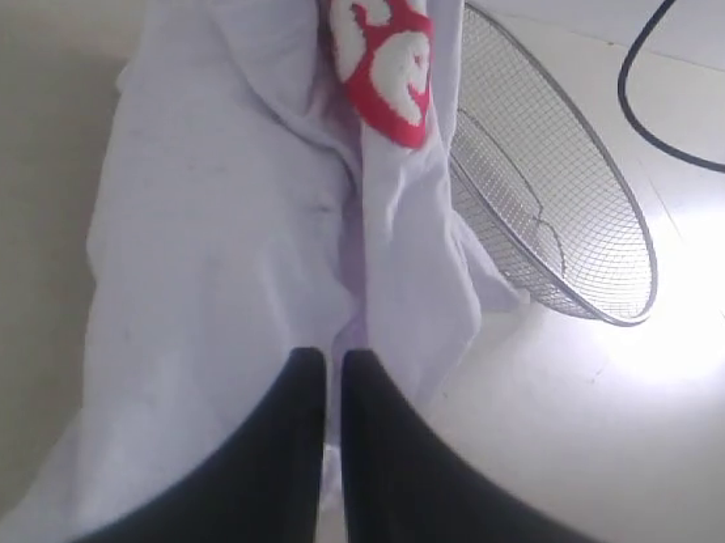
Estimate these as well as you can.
Question: How distant is the spot at pixel (648, 234) from the spot at pixel (259, 531)? Use centimetres. Roughly is fine.
Answer: 57

Question: What's the distance from my viewpoint to the spot at pixel (259, 531)? Use centimetres. Roughly is fine.
Answer: 6

Question: Depth check: which is nearer the camera, the spot at pixel (4, 474) or the spot at pixel (569, 228)?
Answer: spot at pixel (4, 474)

Question: please estimate depth for the spot at pixel (648, 234)
Use centimetres. Roughly is fine.
Answer: 56

Question: For this image, determine the depth of the spot at pixel (713, 420). Use centimetres. Roughly is fine.
Answer: 61

Question: Give me the depth of the spot at pixel (607, 529). Use centimetres. Roughly is fine.
Answer: 46

Question: please estimate depth for the spot at pixel (51, 538)
Use centimetres. Roughly is fine.
Answer: 25

